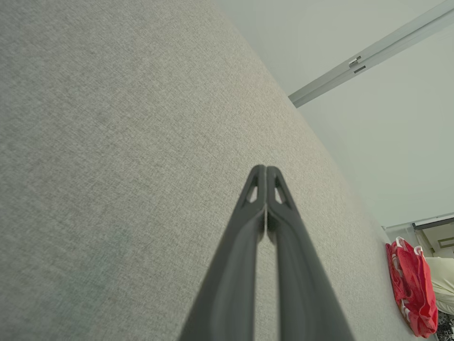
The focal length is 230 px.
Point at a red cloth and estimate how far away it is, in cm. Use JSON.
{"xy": [409, 268], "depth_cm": 50.5}
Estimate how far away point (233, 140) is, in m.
0.249
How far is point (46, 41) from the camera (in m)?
0.142
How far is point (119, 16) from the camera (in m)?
0.193
